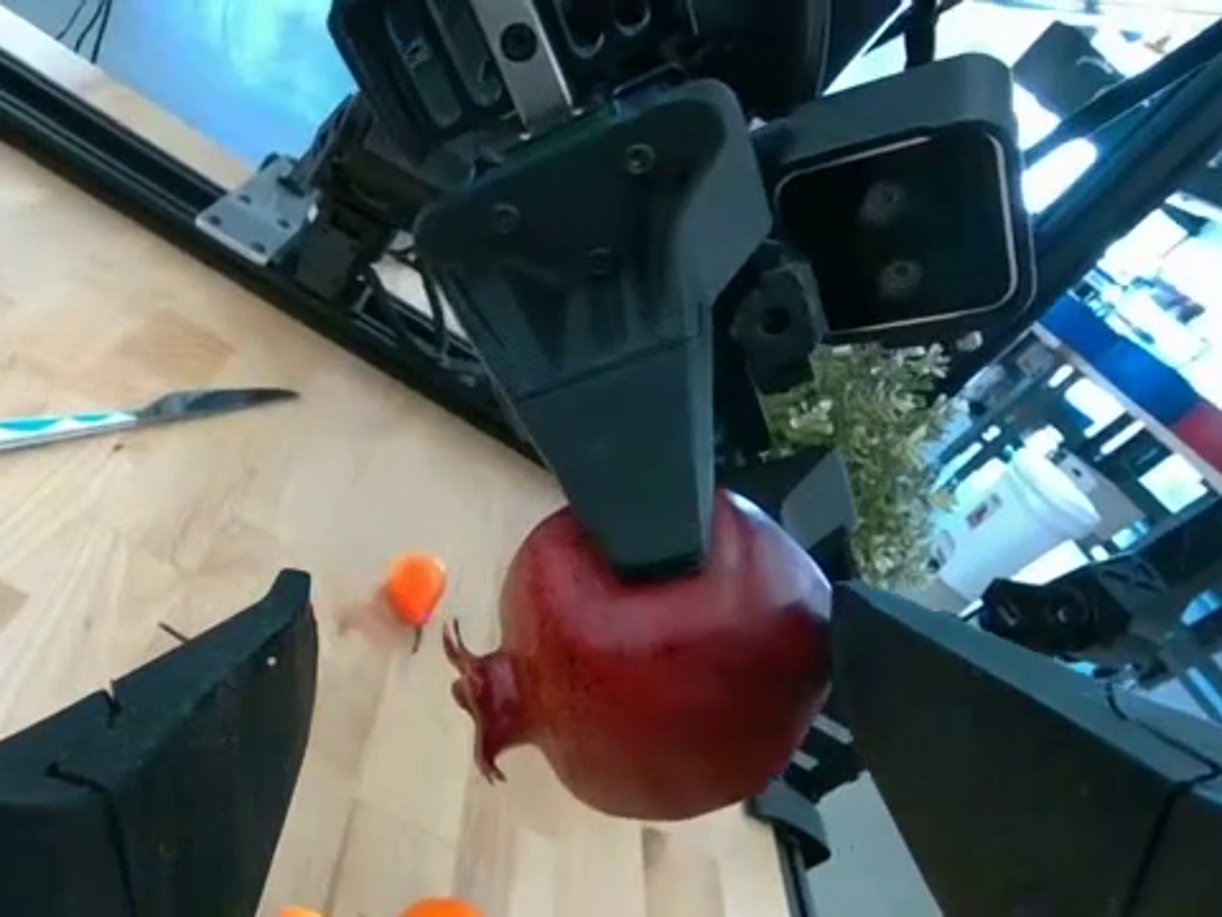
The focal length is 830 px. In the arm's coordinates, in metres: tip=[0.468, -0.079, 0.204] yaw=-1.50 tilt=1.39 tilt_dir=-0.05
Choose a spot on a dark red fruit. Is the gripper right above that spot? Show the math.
Dark red fruit: at (670, 668)
Going straight down, the gripper lands at: (566, 610)
Gap right in the picture ~ 0.010 m
Gap up in the picture ~ -0.011 m
Picture right, in the arm's axes = (cos(yaw), sin(yaw)) = (cos(-1.50), sin(-1.50)) = (0.071, -0.997)
Picture up, in the arm's axes = (-sin(yaw), cos(yaw)) = (0.997, 0.071)
Move = gap right * picture right + gap up * picture up = 0.010 * (0.071, -0.997) + (-0.011) * (0.997, 0.071) = (-0.010, -0.011) m
Goal = tip + move = (0.468, -0.079) + (-0.010, -0.011) = (0.458, -0.090) m
Length of the move = sqrt((-0.010)**2 + (-0.011)**2) = 0.015 m
Lined up (within 0.02 m)? 0.015 < 0.02, so yes
